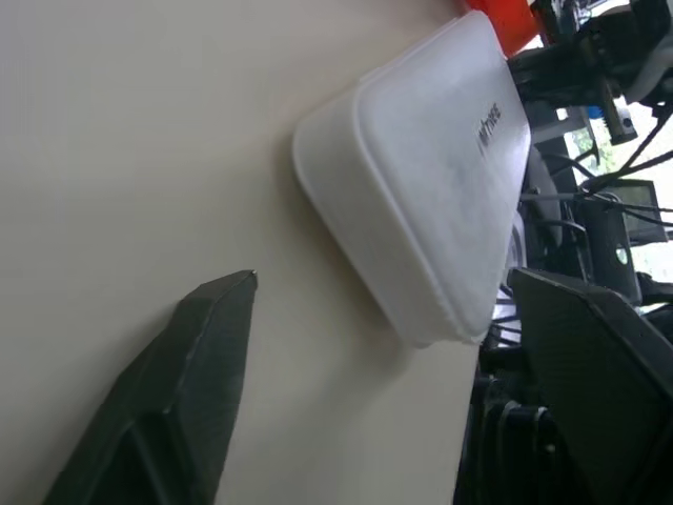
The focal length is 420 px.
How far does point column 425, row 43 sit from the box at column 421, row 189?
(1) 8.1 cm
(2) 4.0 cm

(1) 8.1 cm

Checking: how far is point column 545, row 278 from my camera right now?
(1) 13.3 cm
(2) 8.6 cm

(2) 8.6 cm

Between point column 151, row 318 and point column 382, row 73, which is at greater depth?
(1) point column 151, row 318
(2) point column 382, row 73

(2) point column 382, row 73

